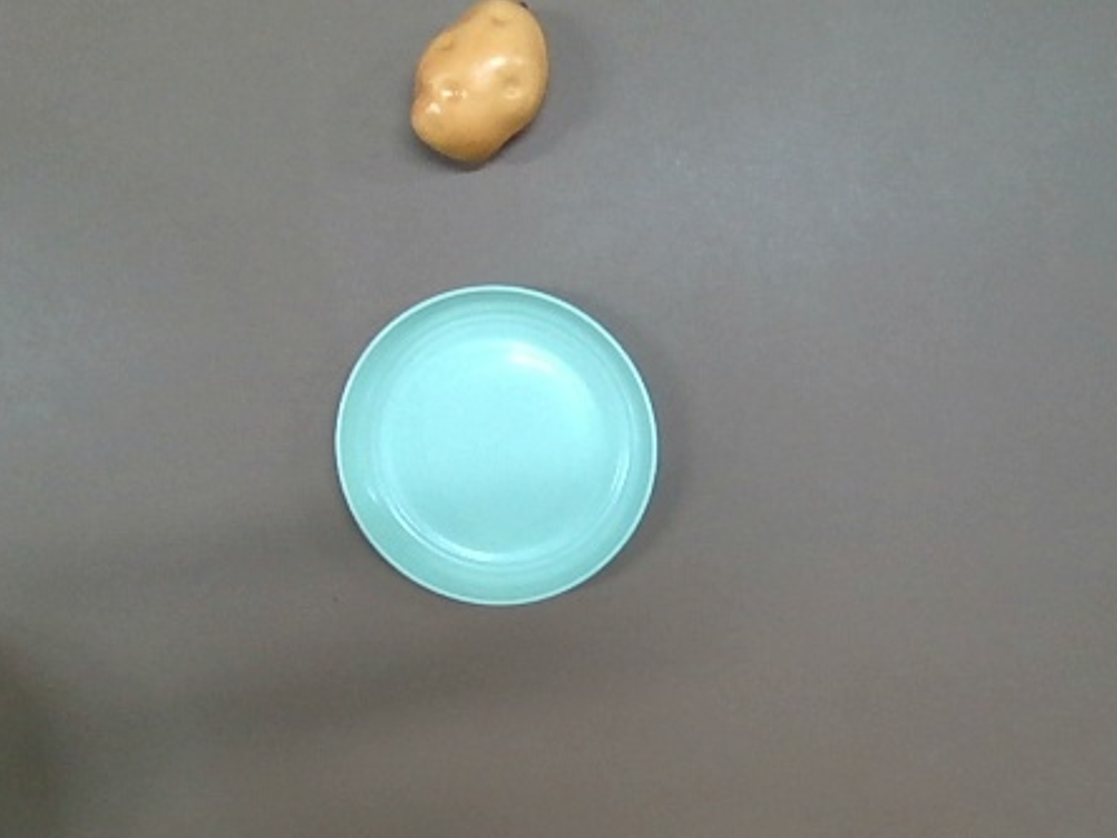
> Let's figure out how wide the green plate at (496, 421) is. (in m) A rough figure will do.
0.20
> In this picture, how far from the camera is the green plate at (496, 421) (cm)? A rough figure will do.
61
